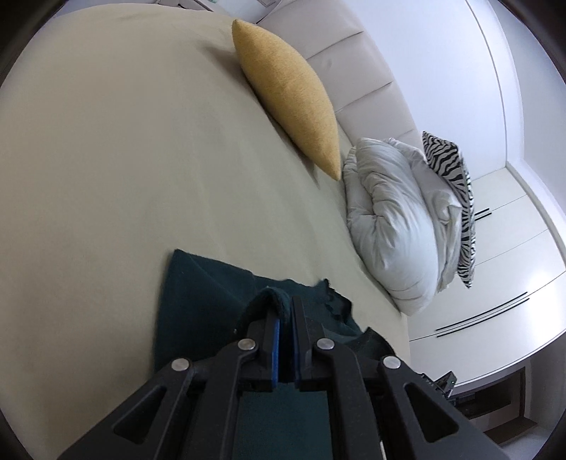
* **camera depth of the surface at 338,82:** 1.086 m
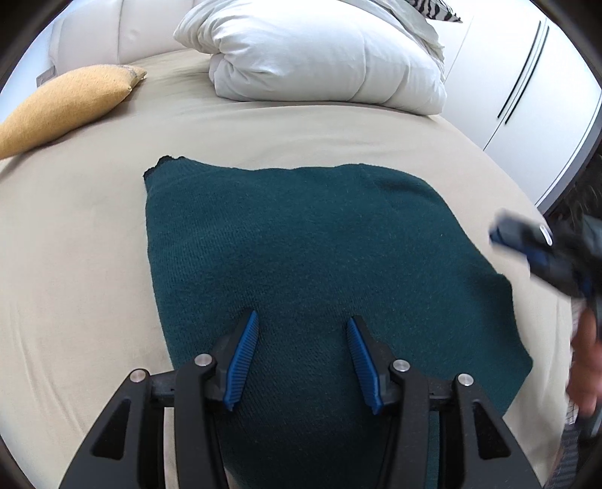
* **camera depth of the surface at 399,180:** 0.195 m
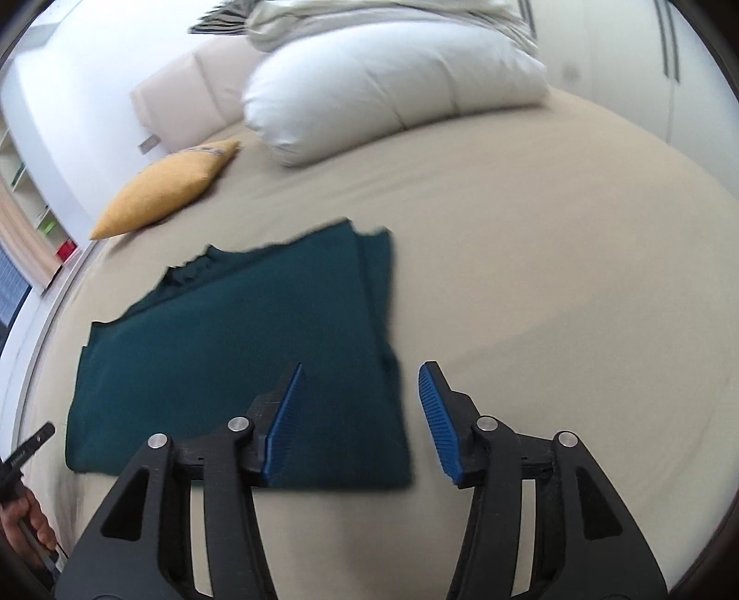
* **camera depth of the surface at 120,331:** 0.283 m
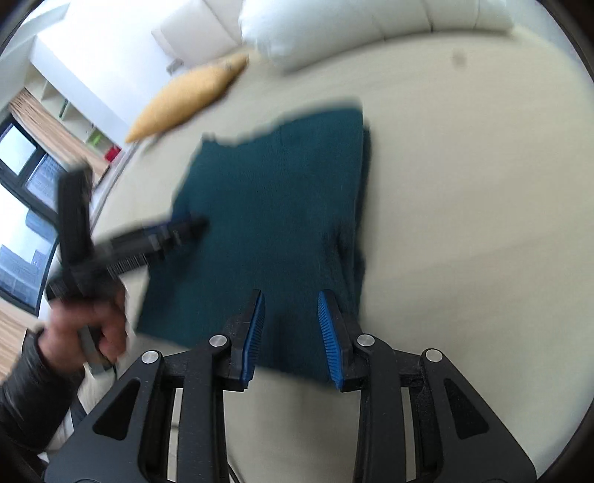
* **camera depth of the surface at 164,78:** 1.416 m
